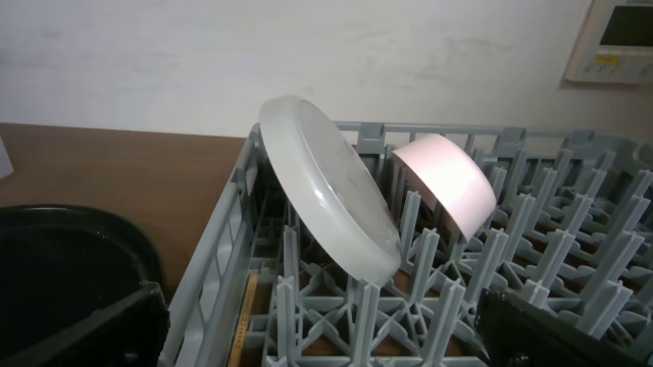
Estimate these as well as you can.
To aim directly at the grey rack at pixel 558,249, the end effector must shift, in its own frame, down.
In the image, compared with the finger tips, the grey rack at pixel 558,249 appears higher.
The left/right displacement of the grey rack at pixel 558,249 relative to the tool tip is 18.7 centimeters to the right.
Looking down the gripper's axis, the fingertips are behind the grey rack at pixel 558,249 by 14.6 centimeters.
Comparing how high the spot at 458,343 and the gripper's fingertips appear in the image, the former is lower.
